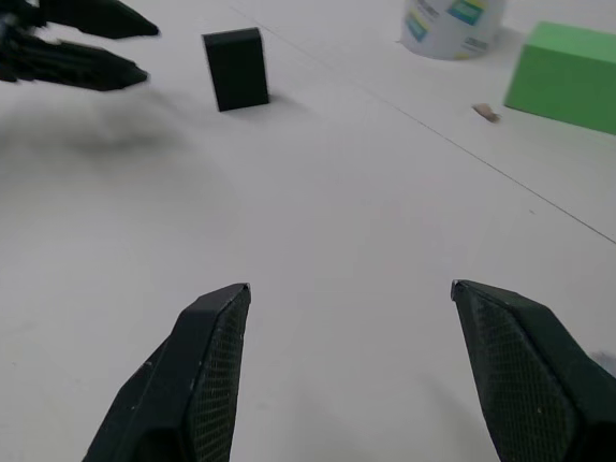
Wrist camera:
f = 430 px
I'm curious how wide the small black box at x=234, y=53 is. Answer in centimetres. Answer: 4.0 centimetres
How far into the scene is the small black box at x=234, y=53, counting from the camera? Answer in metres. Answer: 0.308 metres
